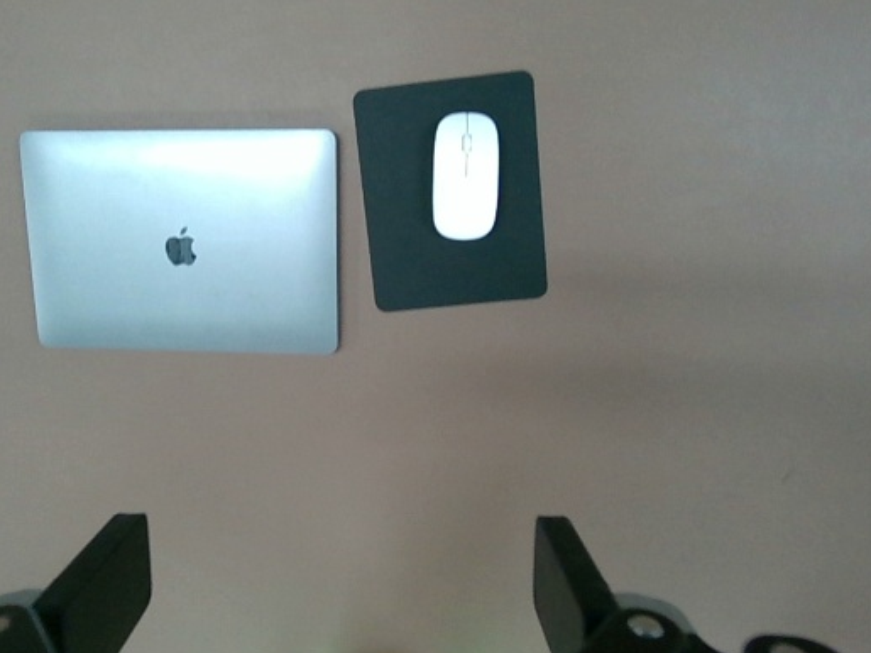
breadth of the silver laptop (inches) = 8
the silver laptop tip-to-tip length (inches) = 12
